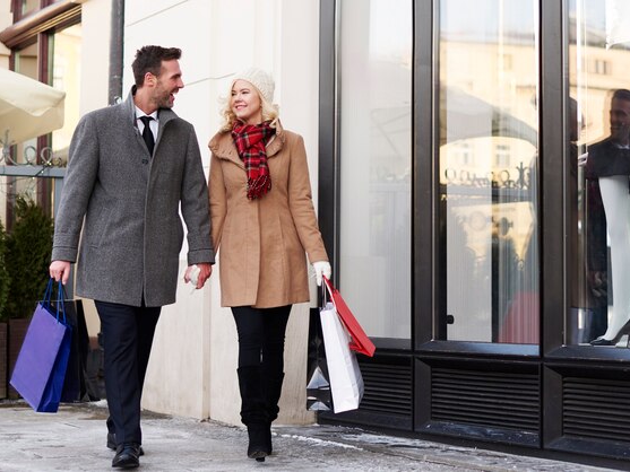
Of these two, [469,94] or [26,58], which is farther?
[26,58]

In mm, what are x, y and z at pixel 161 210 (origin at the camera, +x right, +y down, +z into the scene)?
(-679, -112, 8261)

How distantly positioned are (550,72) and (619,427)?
5.70 feet

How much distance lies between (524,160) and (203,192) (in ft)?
5.57

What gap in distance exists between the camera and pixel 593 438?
813 centimetres

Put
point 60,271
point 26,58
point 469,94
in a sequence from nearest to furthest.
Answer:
point 60,271 < point 469,94 < point 26,58

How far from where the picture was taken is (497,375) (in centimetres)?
896

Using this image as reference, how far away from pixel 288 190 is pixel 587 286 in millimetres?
1436

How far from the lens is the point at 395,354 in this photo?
9.85m

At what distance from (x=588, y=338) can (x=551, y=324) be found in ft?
0.60

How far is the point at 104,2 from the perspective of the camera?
14.5 m

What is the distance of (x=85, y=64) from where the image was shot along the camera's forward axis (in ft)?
48.4

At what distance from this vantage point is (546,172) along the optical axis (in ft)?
28.4

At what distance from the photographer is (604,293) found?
8.46 metres

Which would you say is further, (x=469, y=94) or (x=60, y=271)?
(x=469, y=94)

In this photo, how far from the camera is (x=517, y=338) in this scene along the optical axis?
907 cm

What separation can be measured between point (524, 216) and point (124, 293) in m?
2.16

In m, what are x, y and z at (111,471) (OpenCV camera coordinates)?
(-0.85, 0.99, 7.84)

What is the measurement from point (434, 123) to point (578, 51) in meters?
1.26

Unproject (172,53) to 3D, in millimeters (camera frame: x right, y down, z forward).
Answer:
(-637, -817, 8366)

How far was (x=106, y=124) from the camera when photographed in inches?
324

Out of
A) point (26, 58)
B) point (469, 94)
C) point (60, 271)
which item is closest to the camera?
point (60, 271)

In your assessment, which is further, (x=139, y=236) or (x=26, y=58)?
(x=26, y=58)
